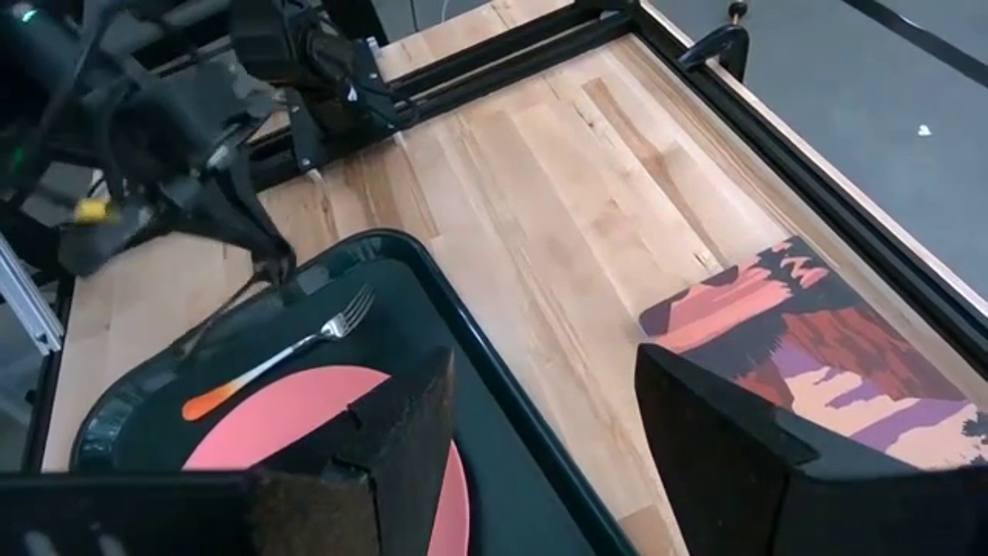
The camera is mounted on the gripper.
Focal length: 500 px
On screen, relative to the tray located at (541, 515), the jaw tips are higher.
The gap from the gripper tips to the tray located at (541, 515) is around 279 mm.
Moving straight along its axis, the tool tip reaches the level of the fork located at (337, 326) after 322 mm.
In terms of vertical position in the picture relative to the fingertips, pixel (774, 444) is further down.
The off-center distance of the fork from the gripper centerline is 165 mm to the left.
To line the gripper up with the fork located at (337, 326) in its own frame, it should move 165 mm to the left and 147 mm down.
